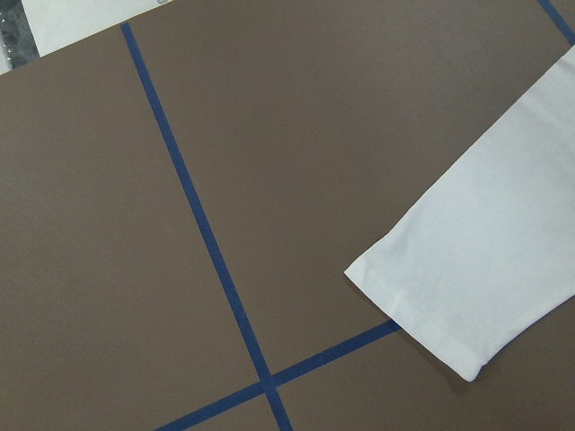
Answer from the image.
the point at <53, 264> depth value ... 15.2 inches
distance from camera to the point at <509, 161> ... 14.9 inches
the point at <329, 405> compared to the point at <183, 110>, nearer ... the point at <329, 405>
